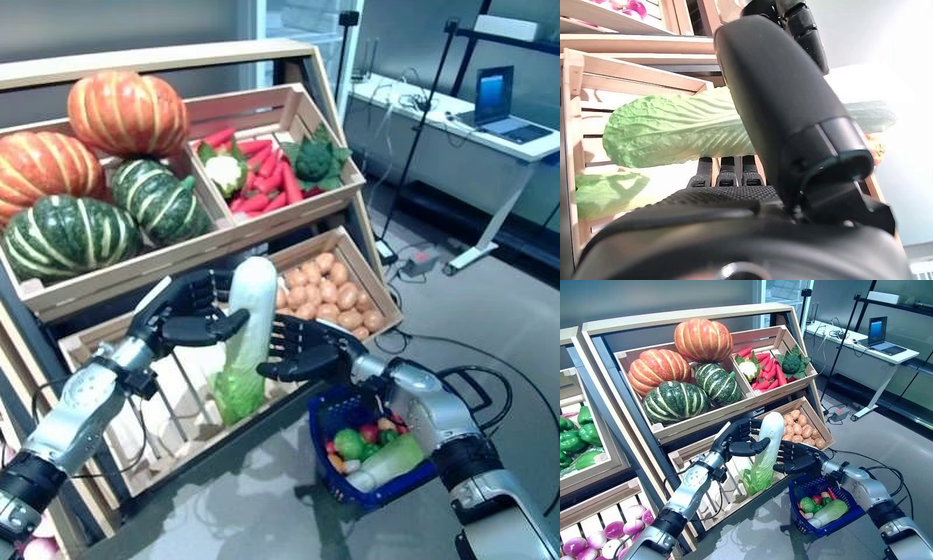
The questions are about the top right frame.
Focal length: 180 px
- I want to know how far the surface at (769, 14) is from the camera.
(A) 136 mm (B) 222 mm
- (B) 222 mm
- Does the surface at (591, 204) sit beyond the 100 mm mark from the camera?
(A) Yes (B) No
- (A) Yes
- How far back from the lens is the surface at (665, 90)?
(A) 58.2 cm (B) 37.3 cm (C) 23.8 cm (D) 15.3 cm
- (A) 58.2 cm
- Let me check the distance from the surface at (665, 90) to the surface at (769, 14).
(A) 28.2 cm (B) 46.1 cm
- (B) 46.1 cm
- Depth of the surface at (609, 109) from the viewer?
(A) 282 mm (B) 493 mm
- (B) 493 mm
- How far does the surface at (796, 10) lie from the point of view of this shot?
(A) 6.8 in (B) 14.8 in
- (A) 6.8 in
